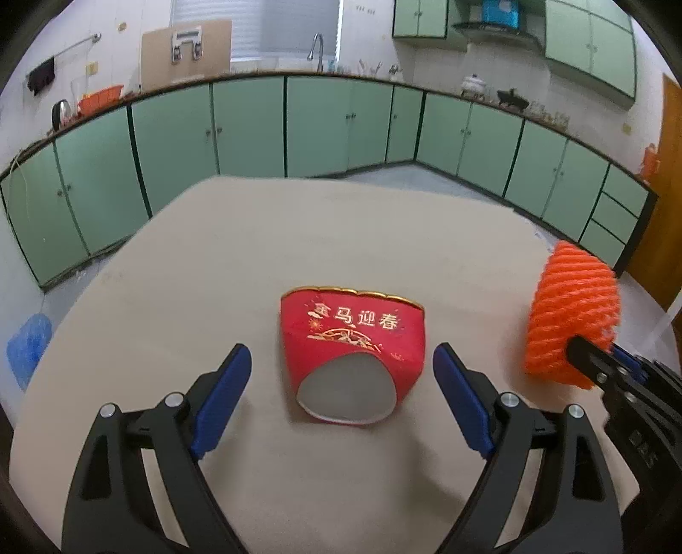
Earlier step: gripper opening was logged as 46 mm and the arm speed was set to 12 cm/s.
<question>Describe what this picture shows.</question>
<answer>A gripper is open around a red item with gold Chinese writing on a beige tabletop, with another gripper holding something bumpy and orange at the right and a kitchen with green cabinets behind.</answer>
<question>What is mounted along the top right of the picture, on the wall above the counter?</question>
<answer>Light green cabinets</answer>
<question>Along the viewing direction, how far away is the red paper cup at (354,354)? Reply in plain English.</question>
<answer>Around 10.7 centimeters.</answer>
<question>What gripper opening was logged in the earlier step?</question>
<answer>The gripper opening was logged as 46 mm.</answer>
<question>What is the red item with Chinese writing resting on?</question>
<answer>It is resting on the beige tabletop.</answer>
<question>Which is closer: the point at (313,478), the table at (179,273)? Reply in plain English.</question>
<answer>The point at (313,478) is in front.</answer>
